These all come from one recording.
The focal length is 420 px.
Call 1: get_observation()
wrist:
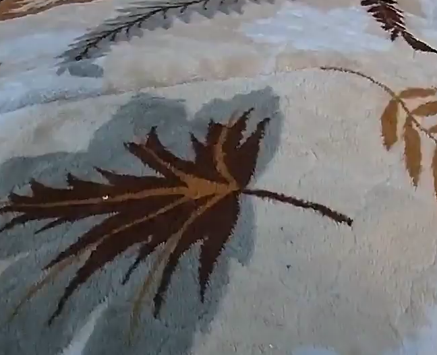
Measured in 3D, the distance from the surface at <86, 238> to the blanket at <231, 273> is 2.0 in.
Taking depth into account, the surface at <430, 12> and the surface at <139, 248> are 14.1 in apart.
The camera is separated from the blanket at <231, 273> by 5.1 in.
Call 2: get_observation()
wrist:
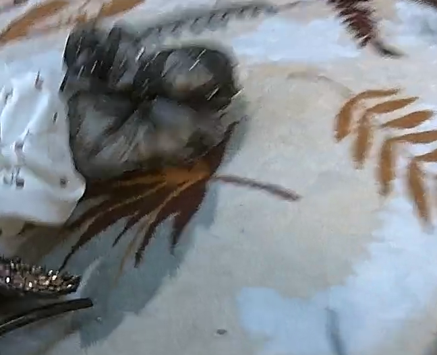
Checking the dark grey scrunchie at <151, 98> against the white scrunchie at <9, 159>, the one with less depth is the white scrunchie.
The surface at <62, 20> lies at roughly 13.9 in from the camera.
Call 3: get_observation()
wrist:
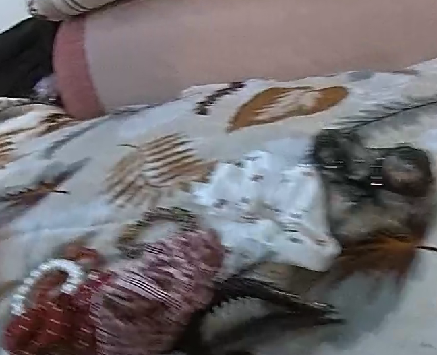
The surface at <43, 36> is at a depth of 31.2 in.
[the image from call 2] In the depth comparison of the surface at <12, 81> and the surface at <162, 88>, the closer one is the surface at <12, 81>.
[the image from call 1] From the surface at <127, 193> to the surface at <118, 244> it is 1.0 in.
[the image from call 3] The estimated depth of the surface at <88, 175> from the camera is 17.8 in.
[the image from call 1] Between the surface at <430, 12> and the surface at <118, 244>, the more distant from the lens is the surface at <430, 12>.
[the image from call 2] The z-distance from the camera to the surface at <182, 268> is 6.2 in.
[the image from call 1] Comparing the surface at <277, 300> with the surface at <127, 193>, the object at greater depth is the surface at <127, 193>.
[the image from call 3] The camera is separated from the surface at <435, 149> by 13.3 in.
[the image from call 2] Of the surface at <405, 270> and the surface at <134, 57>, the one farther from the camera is the surface at <134, 57>.
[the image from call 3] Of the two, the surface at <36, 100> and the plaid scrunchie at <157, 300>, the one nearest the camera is the plaid scrunchie at <157, 300>.
